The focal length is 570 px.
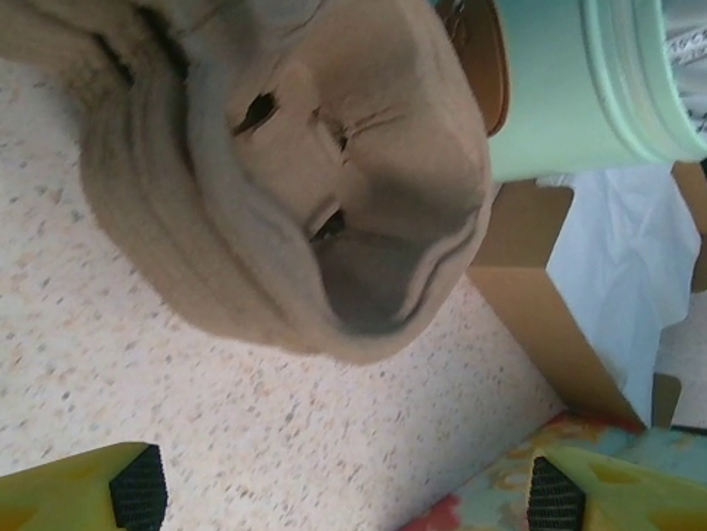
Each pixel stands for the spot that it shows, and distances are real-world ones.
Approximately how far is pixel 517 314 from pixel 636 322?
10.6 centimetres

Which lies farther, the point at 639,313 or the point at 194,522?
the point at 639,313

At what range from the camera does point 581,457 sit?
0.083 metres

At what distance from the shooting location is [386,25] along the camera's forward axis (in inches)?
7.03

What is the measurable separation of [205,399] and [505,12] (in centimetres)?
19.3

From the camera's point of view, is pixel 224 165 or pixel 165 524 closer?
pixel 224 165

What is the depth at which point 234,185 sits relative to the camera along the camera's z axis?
12.9 centimetres

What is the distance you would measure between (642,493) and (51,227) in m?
0.199

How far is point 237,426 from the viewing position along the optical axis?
9.93 inches

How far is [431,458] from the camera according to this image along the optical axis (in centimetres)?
33.7

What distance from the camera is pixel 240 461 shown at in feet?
0.832

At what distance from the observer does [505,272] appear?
1.100ft

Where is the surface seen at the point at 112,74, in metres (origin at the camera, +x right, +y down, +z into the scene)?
(-0.063, -0.050, 0.146)

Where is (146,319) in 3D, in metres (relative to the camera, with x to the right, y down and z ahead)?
(-0.083, 0.022, 0.224)

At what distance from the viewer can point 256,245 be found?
133 mm

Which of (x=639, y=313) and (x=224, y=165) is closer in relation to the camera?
(x=224, y=165)

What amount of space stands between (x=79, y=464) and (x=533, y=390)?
374mm

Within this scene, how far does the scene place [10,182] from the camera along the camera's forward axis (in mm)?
192

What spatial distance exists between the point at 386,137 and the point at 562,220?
0.165m

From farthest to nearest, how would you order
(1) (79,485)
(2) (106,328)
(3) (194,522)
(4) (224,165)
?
(3) (194,522)
(2) (106,328)
(4) (224,165)
(1) (79,485)

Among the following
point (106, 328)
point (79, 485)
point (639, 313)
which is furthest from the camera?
point (639, 313)

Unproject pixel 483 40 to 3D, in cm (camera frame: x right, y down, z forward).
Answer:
(4.8, -8.3, 20.9)

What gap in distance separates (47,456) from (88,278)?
6.6 centimetres
